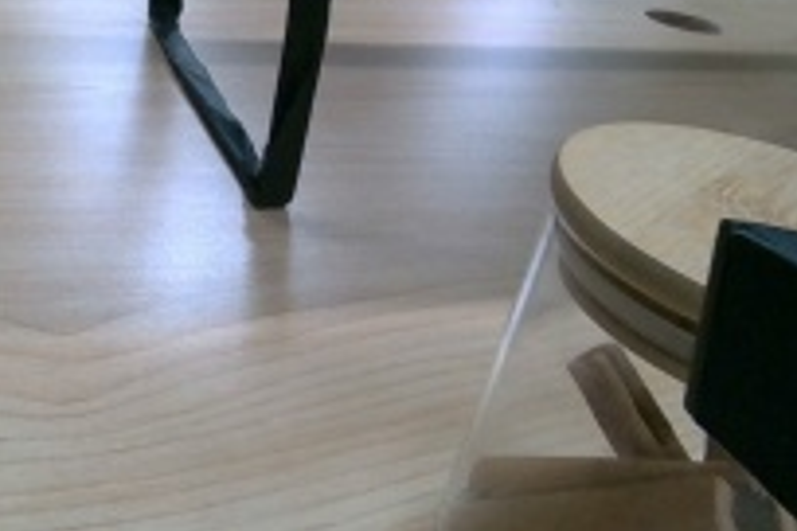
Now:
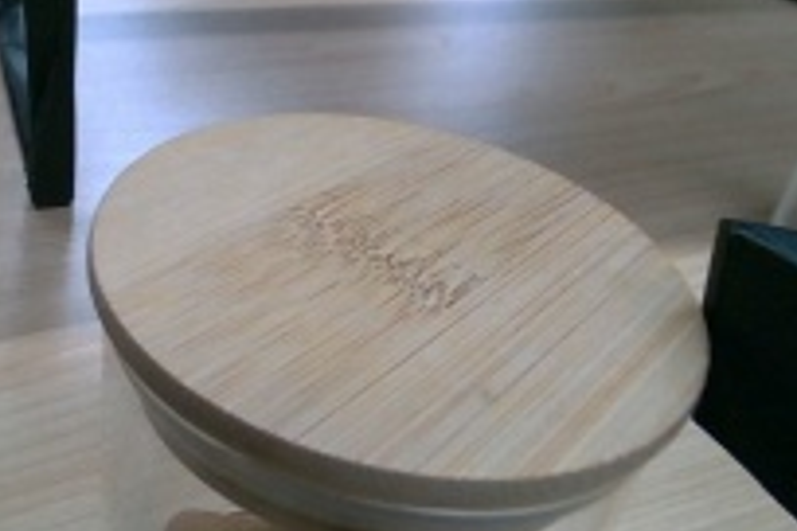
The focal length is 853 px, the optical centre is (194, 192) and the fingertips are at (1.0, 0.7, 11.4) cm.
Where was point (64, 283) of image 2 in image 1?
[300, 272]
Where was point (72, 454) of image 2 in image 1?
[363, 411]
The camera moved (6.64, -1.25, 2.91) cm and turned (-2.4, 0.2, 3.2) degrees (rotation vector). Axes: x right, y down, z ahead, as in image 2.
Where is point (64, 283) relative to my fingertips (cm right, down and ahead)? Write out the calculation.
In image 1: (300, 272)
Lens distortion: small
Corrected for the turn = (300, 272) rotated by (2.4, -0.2, -3.2) degrees = (300, 230)
Shift in x = 300 - 64 = 236 px
Pixels from centre = 300 - 194 = 106 px
Depth = (focal length * move right - pixels from centre * move ahead) / shift = (853 * 6.64 - 106 * 2.91) / 236 = (5663.92 - 308.46) / 236 = 5355.46 / 236 = 22.7 cm
Right of the camera = (x - centre x) * depth / focal length = (64 - 194) * 22.7 / 853 = -3.5 cm
Down from the camera = (y - centre y) * depth / focal length = (283 - 192) * 22.7 / 853 = 2.4 cm
From the fingertips = (right, down, depth) - fingertips = (-3.5, 2.4, 22.7) - (1.0, 0.7, 11.4) = (-4.5, 1.7, 11.3) cm
Is that point where the fingertips would close? no
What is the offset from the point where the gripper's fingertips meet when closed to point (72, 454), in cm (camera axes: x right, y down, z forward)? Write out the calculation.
In image 1: (363, 411)
Lens distortion: small
Corrected for the turn = (363, 411) rotated by (2.4, -0.2, -3.2) degrees = (369, 364)
Shift in x = 369 - 72 = 297 px
Pixels from centre = 369 - 194 = 175 px
Depth = (focal length * move right - pixels from centre * move ahead) / shift = (853 * 6.64 - 175 * 2.91) / 297 = (5663.92 - 509.25) / 297 = 5154.67 / 297 = 17.4 cm
Right of the camera = (x - centre x) * depth / focal length = (72 - 194) * 17.4 / 853 = -2.5 cm
Down from the camera = (y - centre y) * depth / focal length = (454 - 192) * 17.4 / 853 = 5.3 cm
From the fingertips = (right, down, depth) - fingertips = (-2.5, 5.3, 17.4) - (1.0, 0.7, 11.4) = (-3.5, 4.6, 6.0) cm
Is that point where the fingertips would close? no
